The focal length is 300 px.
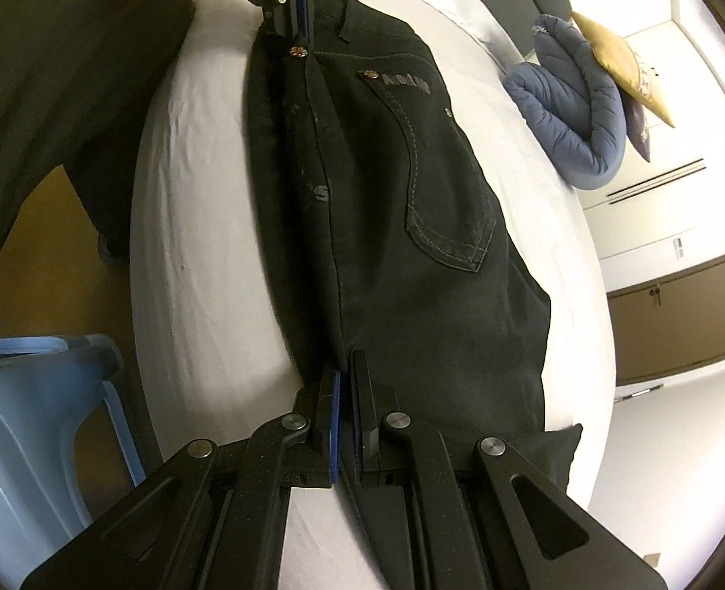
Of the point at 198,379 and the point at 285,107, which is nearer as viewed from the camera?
the point at 198,379

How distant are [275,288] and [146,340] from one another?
6.0 cm

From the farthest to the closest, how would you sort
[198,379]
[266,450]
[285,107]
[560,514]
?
[285,107], [198,379], [266,450], [560,514]

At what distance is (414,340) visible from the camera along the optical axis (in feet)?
0.494

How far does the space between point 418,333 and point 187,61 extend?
19.8 centimetres

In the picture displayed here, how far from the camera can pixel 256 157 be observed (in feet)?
0.417

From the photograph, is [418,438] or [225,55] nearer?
[418,438]

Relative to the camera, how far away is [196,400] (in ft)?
0.318

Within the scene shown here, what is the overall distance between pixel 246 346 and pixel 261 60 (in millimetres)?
166

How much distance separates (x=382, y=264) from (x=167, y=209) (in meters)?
0.102

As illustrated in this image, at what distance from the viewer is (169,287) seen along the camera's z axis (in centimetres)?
10.3

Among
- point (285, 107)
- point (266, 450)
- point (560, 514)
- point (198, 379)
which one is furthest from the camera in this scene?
point (285, 107)

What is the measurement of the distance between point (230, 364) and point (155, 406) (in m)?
0.042

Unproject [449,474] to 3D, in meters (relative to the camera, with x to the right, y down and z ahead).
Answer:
(0.020, 0.040, 0.059)

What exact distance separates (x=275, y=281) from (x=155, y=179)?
76mm

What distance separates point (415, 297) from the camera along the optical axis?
157 millimetres

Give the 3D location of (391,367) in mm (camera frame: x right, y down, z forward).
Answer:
(13, 34, 139)

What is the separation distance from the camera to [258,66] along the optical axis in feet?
0.450

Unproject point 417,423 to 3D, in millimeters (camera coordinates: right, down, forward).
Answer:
(15, 35, 78)

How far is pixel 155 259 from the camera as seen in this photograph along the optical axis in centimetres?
10.5

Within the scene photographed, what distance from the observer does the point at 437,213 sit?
0.177 metres

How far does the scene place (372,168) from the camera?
15.9 cm

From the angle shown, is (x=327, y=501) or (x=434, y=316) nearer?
(x=327, y=501)
